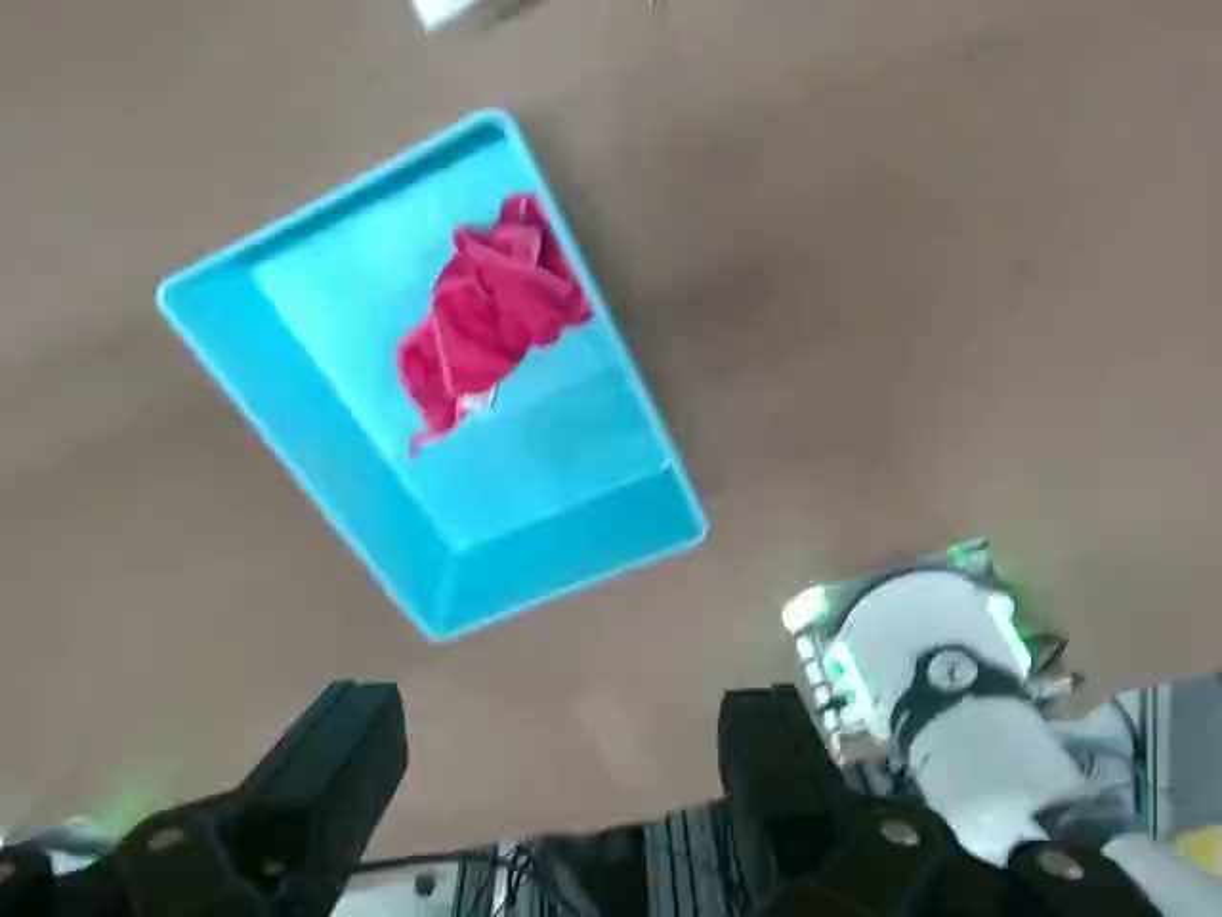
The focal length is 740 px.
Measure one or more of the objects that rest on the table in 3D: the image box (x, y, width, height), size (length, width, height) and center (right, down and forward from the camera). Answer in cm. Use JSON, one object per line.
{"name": "blue plastic tray", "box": [158, 111, 548, 529], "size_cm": [32.2, 24.0, 9.2], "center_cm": [-10.9, -4.5, 54.4]}

